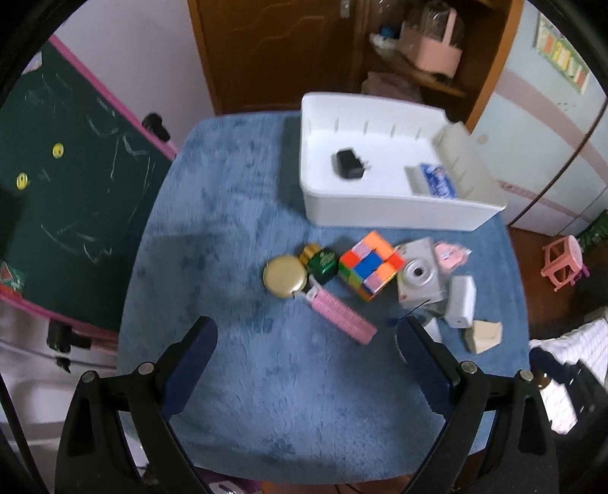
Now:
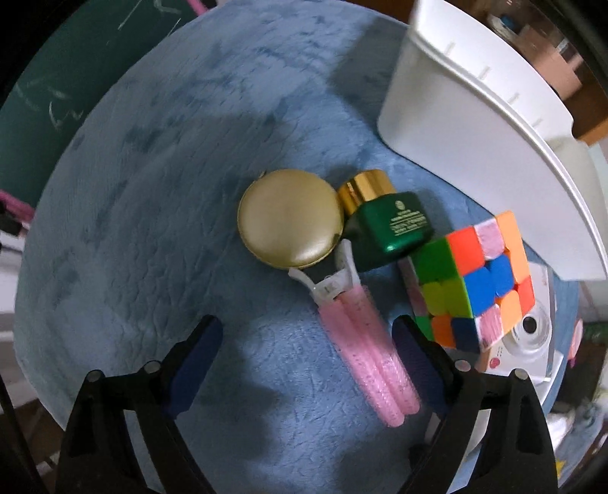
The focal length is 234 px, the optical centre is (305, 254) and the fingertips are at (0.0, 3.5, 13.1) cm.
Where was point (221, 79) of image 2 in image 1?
[221, 218]
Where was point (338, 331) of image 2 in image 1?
[322, 311]
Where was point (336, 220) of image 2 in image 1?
[302, 269]
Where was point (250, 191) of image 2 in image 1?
[265, 272]
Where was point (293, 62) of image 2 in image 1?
[253, 194]
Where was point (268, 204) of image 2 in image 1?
[275, 274]
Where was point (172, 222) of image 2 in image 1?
[235, 295]
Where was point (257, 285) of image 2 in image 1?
[283, 307]
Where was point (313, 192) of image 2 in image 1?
[290, 262]
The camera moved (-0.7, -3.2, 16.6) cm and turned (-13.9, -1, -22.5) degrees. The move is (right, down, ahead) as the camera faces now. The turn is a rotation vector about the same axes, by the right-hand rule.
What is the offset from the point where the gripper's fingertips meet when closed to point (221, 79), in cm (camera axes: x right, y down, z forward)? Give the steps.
Same point in image 1: (221, 218)
Lens distortion: too large to triangulate
Estimated depth: about 14.1 cm
Right of the camera: about -6.7 cm
Down from the camera: about -14.1 cm
From the fingertips = (right, down, depth) - fingertips = (-6.7, -14.1, 14.1) - (0.0, 3.5, 13.1) = (-6.7, -17.6, 1.0) cm
If I closed now, would that point be between the fingertips? no
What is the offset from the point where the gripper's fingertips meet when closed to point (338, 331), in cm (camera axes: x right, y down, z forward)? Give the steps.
Same point in image 1: (322, 311)
Lens distortion: small
Corrected for the turn = (322, 311) rotated by (13.9, 1, 22.5) degrees = (314, 257)
Parallax in y = 257 - 331 = -74 px
Pixels from centre = 257 - 254 = 3 px
Depth = (focal length * move down - pixels from centre * move ahead) / parallax = (234 * (-3.2) - 3 * 16.6) / (-74) = (-748.8 - 49.8) / (-74) = -798.6 / (-74) = 10.8 cm
Right of the camera: about 1.6 cm
Down from the camera: about 3.7 cm
From the fingertips = (right, down, depth) - fingertips = (1.6, 3.7, 10.8) - (0.0, 3.5, 13.1) = (1.6, 0.2, -2.3) cm
If I closed now, would that point be between the fingertips? yes
